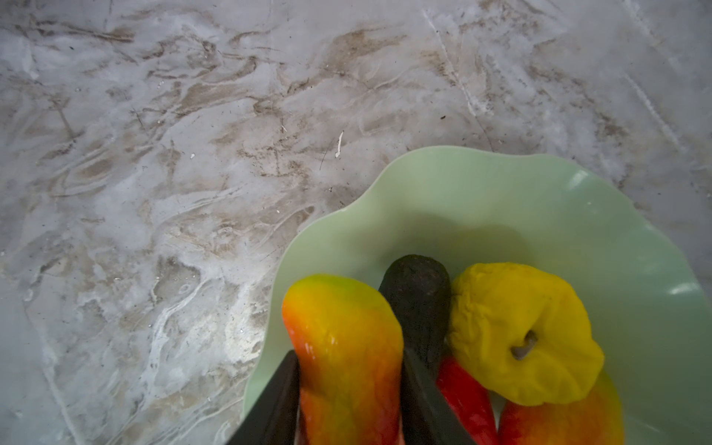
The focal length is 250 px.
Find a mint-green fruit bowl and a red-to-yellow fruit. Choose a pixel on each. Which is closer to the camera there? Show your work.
Mint-green fruit bowl: pixel (461, 206), depth ≈ 14.1 cm
Red-to-yellow fruit: pixel (342, 325), depth ≈ 8.1 cm
Comparison: 8.1 < 14.1
Answer: red-to-yellow fruit
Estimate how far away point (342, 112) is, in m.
0.188
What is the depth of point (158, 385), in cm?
17.7
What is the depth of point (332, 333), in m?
0.080
